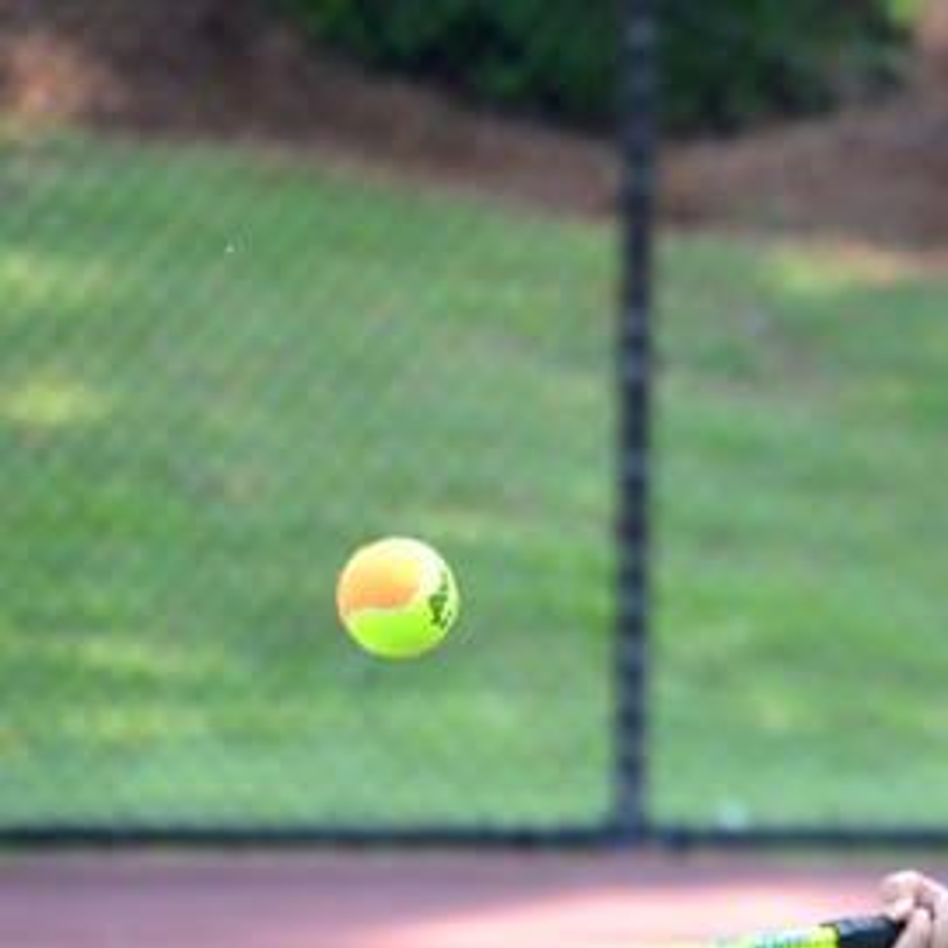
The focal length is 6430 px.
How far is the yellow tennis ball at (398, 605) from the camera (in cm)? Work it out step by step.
Endpoints: (335, 597), (461, 597)
Real size ~ 13.1 cm
Size in pixels = 461 - 335 = 126 px
Distance = focal length * real size / size in pixels = 6430 * 13.1 / 126 = 668.5 cm
